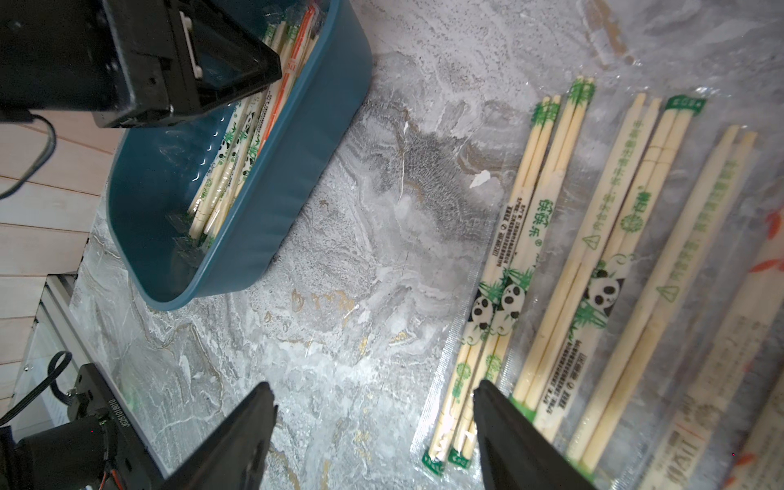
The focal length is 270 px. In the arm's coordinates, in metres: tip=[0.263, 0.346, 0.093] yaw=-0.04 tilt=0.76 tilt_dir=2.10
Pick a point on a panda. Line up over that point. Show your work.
Panda: pixel (602, 291)
Going straight down, the gripper lands at: (438, 351)
Offset right in the image ≈ 0.082 m
Offset up in the image ≈ 0.034 m
Image right, in the arm's axes = (cos(yaw), sin(yaw)) = (cos(-0.04), sin(-0.04)) = (0.999, -0.040)
Image up, in the arm's axes = (-sin(yaw), cos(yaw)) = (0.040, 0.999)
Move = offset right · image right + offset up · image up = 0.082 · (0.999, -0.040) + 0.034 · (0.040, 0.999) = (0.083, 0.031) m
New position = tip + move = (0.263, 0.346) + (0.083, 0.031) = (0.346, 0.377) m
Length of the move = √(0.083² + 0.031²) = 0.089 m
Already lined up (within 0.02 m)? 0.089 ≥ 0.02, so no
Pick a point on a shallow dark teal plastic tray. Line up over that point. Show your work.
Shallow dark teal plastic tray: pixel (153, 182)
Going straight down, the gripper lands at: (438, 351)
Offset right in the image ≈ -0.253 m
Offset up in the image ≈ 0.123 m
Image right, in the arm's axes = (cos(yaw), sin(yaw)) = (cos(-0.04), sin(-0.04)) = (0.999, -0.040)
Image up, in the arm's axes = (-sin(yaw), cos(yaw)) = (0.040, 0.999)
Move = offset right · image right + offset up · image up = -0.253 · (0.999, -0.040) + 0.123 · (0.040, 0.999) = (-0.248, 0.133) m
New position = tip + move = (0.263, 0.346) + (-0.248, 0.133) = (0.015, 0.479) m
Length of the move = √((-0.248)² + 0.133²) = 0.281 m
Already lined up (within 0.02 m)? 0.281 ≥ 0.02, so no
